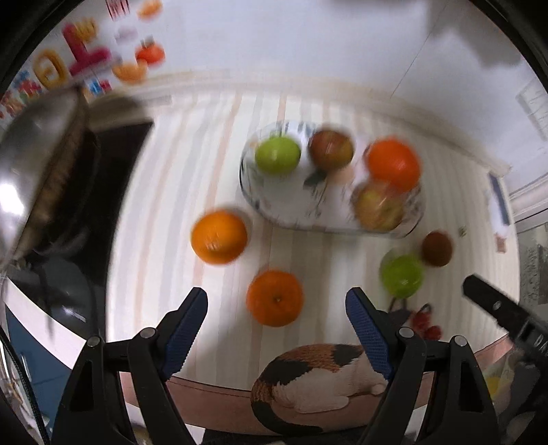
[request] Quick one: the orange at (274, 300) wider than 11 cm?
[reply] No.
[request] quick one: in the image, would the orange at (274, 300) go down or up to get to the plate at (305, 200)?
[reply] Up.
